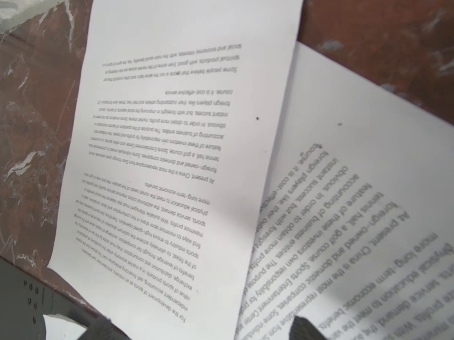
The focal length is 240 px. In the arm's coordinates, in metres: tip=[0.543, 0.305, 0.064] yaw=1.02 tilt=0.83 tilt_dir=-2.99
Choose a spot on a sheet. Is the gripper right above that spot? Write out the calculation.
Sheet: pixel (191, 43)
Going straight down, the gripper lands at: (242, 299)
Error right in the image ≈ -0.032 m
Error up in the image ≈ 0.153 m
Image right, in the arm's axes = (cos(yaw), sin(yaw)) = (cos(1.02), sin(1.02)) = (0.523, 0.852)
Image up, in the arm's axes = (-sin(yaw), cos(yaw)) = (-0.852, 0.523)
Move = error right · image right + error up · image up = -0.032 · (0.523, 0.852) + 0.153 · (-0.852, 0.523) = (-0.147, 0.053) m
Target = tip + move = (0.543, 0.305) + (-0.147, 0.053) = (0.396, 0.358) m
Distance to move = √((-0.147)² + 0.053²) = 0.156 m
Lined up (within 0.02 m)? 0.156 ≥ 0.02, so no
